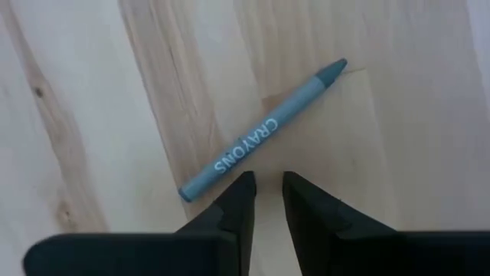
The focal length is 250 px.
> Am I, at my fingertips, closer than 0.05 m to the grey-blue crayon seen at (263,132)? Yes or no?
yes
